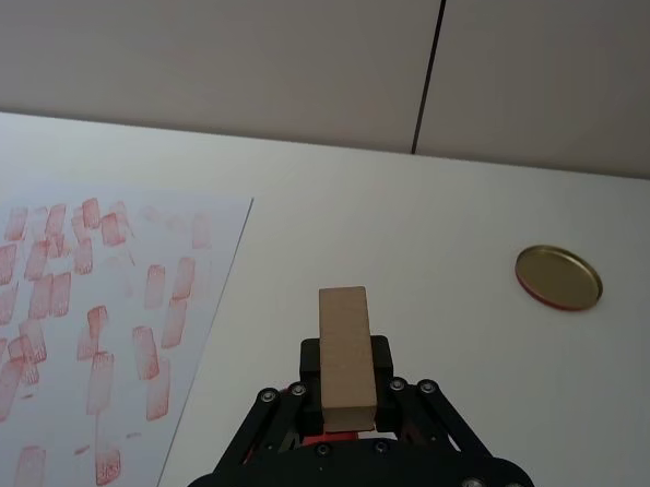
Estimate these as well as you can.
**Question:** The gold round lid at pixel [557, 277] closer than 70 cm to the lens?
**Answer:** yes

**Question:** Which sits further from the lens, the point at [122, 413] or the stamp at pixel [347, 356]?
**Answer:** point at [122, 413]

**Question:** What's the z-distance of the point at [433, 73] from the camera in centimeters?
**Answer:** 38.1

**Question:** i need the depth for the point at [25, 470]
In centimeters, please.
**Answer:** 23.2

